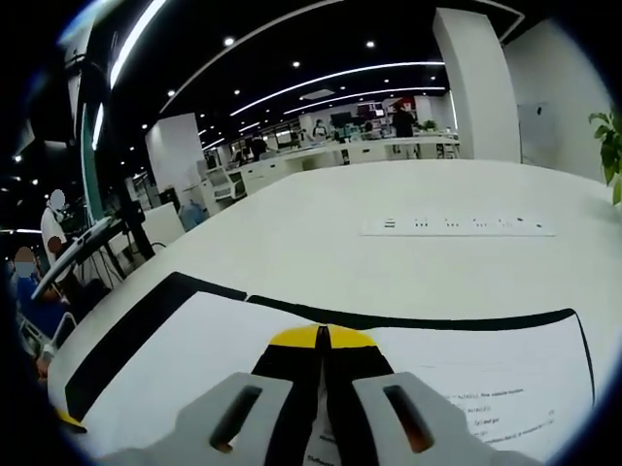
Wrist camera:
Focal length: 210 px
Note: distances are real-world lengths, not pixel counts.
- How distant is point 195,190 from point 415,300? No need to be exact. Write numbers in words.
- four thousand three hundred millimetres
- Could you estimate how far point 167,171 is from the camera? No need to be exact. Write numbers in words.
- three thousand two hundred forty-seven millimetres
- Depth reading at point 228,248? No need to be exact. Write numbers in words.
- two hundred ninety-nine millimetres
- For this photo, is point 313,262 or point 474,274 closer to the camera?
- point 474,274
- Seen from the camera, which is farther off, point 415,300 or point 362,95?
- point 362,95
